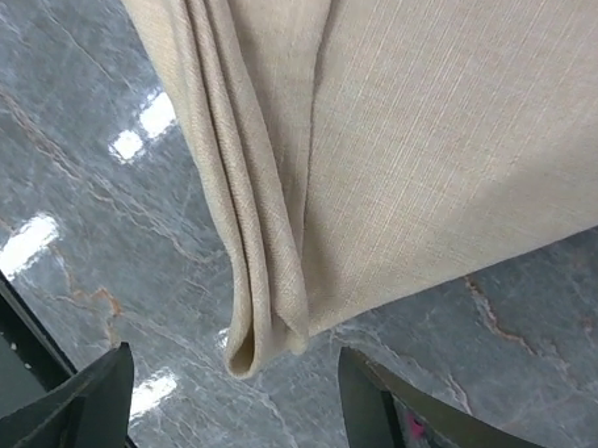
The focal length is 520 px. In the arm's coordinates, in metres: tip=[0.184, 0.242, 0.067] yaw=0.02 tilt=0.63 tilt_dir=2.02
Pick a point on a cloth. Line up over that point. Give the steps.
Cloth: at (397, 133)
Spot straight below the gripper: (253, 336)
Gap right in the picture ≈ 0.040 m
Gap up in the picture ≈ 0.062 m
Picture right, in the arm's axes = (cos(yaw), sin(yaw)) = (cos(0.02), sin(0.02)) = (1.000, 0.020)
Picture up, in the arm's axes = (-sin(yaw), cos(yaw)) = (-0.020, 1.000)
Move = gap right · picture right + gap up · picture up = 0.040 · (1.000, 0.020) + 0.062 · (-0.020, 1.000) = (0.039, 0.063) m
New position = tip + move = (0.184, 0.242) + (0.039, 0.063) = (0.223, 0.305) m
Length of the move = √(0.039² + 0.063²) = 0.074 m
Already lined up (within 0.02 m)? 0.074 ≥ 0.02, so no
